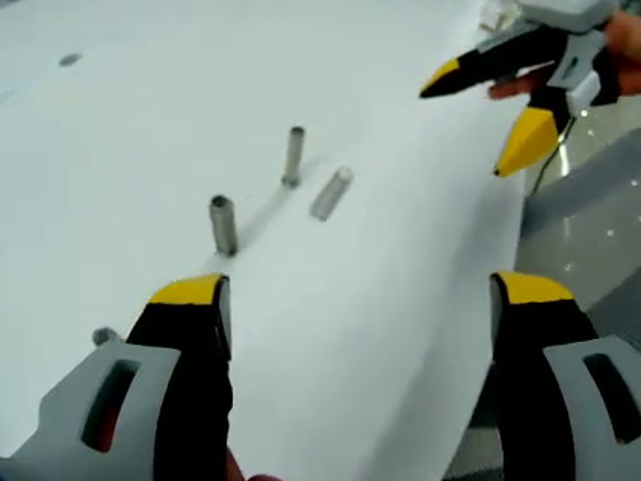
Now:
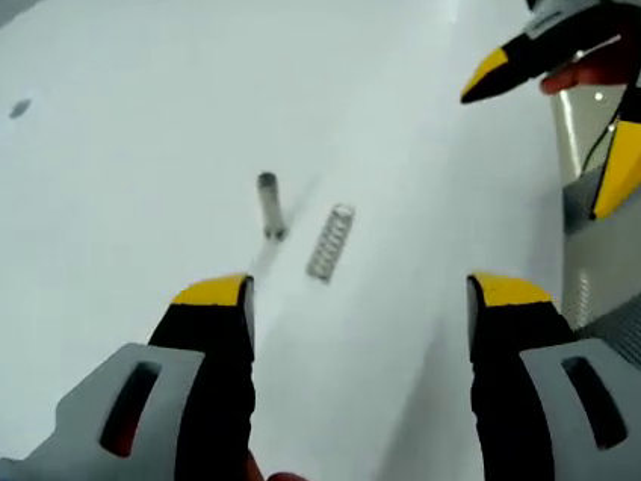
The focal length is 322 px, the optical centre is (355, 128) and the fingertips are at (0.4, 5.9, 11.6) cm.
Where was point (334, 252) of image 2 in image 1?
[333, 202]
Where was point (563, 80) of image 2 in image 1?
[507, 89]
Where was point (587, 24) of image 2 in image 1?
[528, 45]
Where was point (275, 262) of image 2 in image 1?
[285, 205]
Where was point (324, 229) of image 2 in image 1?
[326, 185]
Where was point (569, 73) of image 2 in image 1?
[512, 83]
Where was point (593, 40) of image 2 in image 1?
[534, 59]
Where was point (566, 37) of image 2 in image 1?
[510, 54]
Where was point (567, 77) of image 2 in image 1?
[510, 87]
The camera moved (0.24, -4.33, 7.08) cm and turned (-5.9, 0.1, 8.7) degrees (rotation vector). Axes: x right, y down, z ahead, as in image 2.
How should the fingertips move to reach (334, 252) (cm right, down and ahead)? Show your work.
Same point in image 1: (333, 202)
Lens distortion: small
Without the rotation = (333, 202) rotated by (5.9, -0.1, -8.7) degrees = (342, 170)
Disparity in y = 170 - 252 = -82 px
Pixels from centre = 170 - 128 = 42 px
Depth = (focal length · move down - pixels from centre · move ahead) / disparity = (322 · (-4.33) - 42 · 7.08) / (-82) = (-1394.26 - 297.36) / (-82) = -1691.62 / (-82) = 20.6 cm
Right of the camera ≈ -1.4 cm
Down from the camera ≈ 8.4 cm
Offset = (right, down, depth) - fingertips = (-1.4, 8.4, 20.6) - (0.4, 5.9, 11.6) = (-1.8, 2.5, 9.0) cm
Between the fingers? no
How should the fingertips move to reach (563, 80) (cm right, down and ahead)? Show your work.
Same point in image 1: (507, 89)
Lens distortion: too large to triangulate
Depth by eye ≈ 20.0 cm
Right of the camera ≈ 15.3 cm
Down from the camera ≈ -3.5 cm
Offset = (right, down, depth) - fingertips = (15.3, -3.5, 20.0) - (0.4, 5.9, 11.6) = (14.9, -9.4, 8.4) cm
Between the fingers? no
